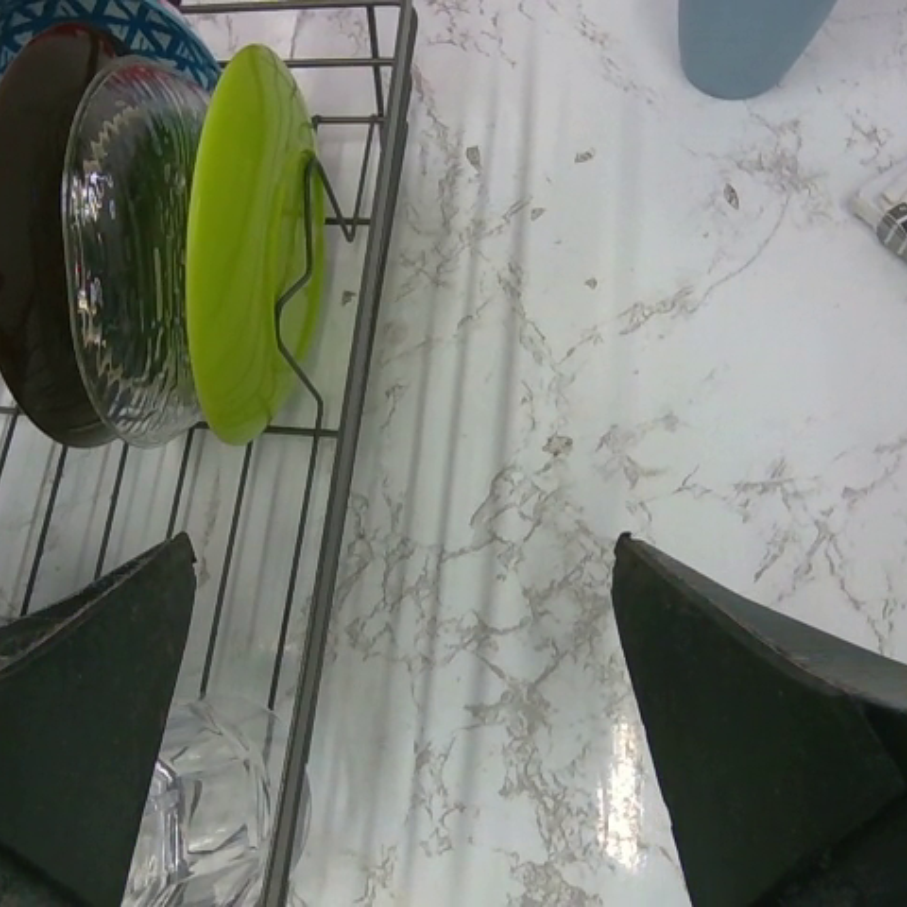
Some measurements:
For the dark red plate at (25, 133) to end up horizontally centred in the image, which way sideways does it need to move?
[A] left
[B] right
[B] right
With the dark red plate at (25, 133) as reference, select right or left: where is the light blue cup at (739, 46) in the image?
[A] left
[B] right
[B] right
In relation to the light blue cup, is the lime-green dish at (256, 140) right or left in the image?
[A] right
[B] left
[B] left
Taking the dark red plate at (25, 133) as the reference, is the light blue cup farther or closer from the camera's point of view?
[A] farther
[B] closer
[A] farther
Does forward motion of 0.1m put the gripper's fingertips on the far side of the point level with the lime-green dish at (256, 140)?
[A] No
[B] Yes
[A] No
